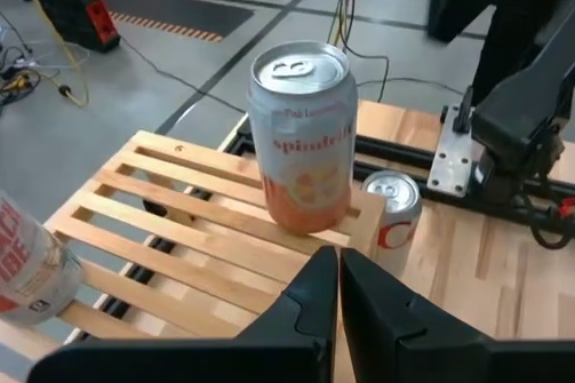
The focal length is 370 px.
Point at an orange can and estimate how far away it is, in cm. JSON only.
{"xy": [303, 138], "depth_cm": 20.0}
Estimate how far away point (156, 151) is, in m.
0.35
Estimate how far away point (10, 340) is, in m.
0.24
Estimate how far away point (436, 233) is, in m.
0.47
